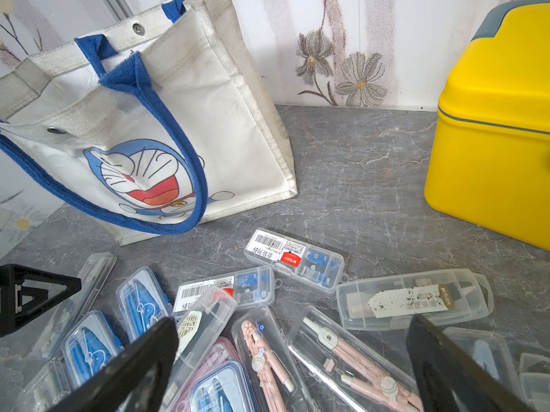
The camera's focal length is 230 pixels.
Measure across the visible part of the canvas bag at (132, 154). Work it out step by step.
Physical size: about 27.6 cm
Opposite edges: (86, 36), (164, 234)
Size in the image = sqrt((164 - 86)^2 + (234 - 36)^2) = 213 px
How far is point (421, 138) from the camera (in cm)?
36.2
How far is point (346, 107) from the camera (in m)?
0.47
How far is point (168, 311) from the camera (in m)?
0.29
